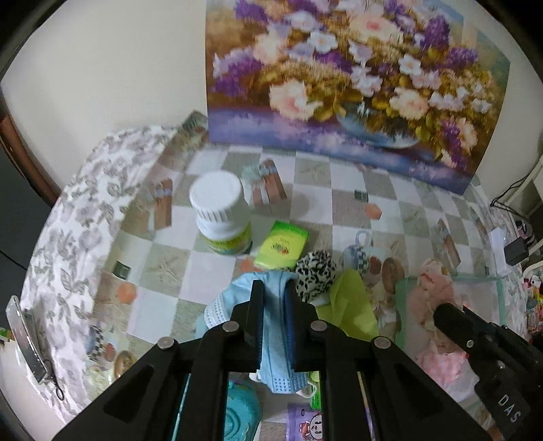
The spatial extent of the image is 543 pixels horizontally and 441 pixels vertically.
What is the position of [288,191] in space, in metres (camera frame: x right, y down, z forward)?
(0.028, -0.063, 0.314)

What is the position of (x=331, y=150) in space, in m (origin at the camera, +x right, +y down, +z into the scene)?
(0.111, -0.152, 0.347)

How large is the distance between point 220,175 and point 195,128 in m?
0.273

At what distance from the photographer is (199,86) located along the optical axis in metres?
0.342

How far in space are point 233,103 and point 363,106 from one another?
0.724 ft

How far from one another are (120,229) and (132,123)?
1.239ft

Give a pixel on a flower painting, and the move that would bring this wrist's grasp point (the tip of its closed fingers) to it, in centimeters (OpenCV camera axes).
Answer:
(356, 85), offset (13.8, -27.1, 11.9)

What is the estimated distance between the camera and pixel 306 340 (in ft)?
0.245

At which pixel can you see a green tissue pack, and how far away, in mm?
[282, 244], 246 mm

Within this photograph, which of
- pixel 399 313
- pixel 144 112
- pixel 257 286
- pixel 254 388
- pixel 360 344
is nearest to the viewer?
pixel 360 344

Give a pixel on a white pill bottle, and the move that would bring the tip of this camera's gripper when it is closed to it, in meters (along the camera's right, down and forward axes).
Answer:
[221, 217], offset (-0.044, -0.049, 0.052)

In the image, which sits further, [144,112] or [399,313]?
[144,112]

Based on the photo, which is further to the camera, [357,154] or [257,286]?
[357,154]

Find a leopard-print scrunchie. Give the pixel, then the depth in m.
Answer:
(316, 271), 0.208 m

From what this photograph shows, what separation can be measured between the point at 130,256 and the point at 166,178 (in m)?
0.144

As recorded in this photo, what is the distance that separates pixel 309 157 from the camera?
1.161ft

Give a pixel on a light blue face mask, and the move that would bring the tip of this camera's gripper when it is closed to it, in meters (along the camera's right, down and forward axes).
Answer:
(275, 343), offset (0.003, 0.029, -0.022)

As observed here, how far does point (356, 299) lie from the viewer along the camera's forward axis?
229mm

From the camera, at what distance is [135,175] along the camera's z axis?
1.086 feet

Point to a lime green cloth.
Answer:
[353,305]

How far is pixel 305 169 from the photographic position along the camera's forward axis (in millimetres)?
338

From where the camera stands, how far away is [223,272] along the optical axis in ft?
0.824

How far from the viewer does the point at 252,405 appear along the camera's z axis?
115 mm
